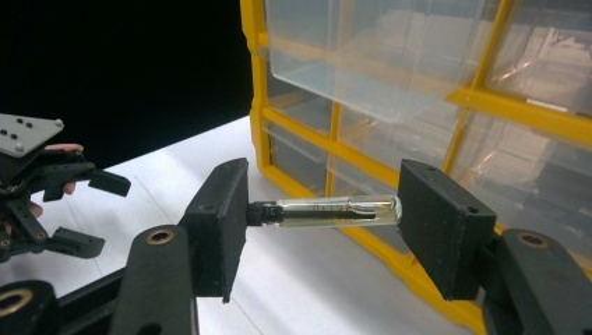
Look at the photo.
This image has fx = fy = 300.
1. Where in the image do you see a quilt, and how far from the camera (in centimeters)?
No quilt in view, so I can't say.
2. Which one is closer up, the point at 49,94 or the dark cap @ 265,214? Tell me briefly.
The nearer one is the dark cap @ 265,214.
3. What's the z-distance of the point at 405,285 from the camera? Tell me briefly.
Looks like 32.3 cm.
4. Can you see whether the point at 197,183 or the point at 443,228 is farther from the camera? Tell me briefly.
It would be the point at 197,183.
